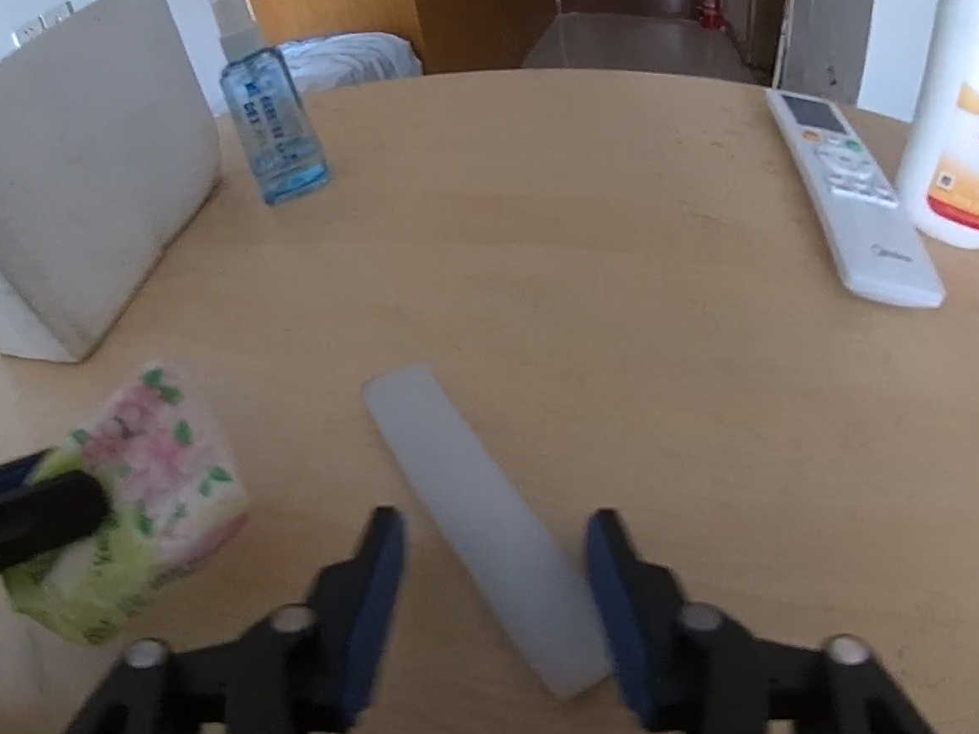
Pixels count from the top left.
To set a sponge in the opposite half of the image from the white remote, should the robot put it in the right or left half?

left

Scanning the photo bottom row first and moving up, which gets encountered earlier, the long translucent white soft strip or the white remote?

the long translucent white soft strip

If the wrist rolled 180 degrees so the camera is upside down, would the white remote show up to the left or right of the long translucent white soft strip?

left

